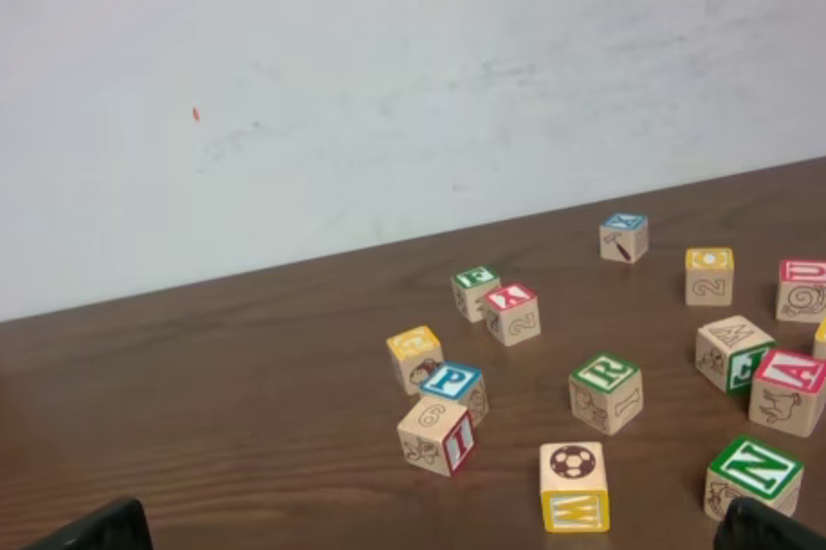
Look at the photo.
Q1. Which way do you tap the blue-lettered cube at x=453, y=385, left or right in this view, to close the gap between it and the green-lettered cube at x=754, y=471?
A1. Right

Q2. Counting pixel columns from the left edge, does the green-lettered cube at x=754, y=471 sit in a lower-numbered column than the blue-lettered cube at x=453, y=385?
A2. No

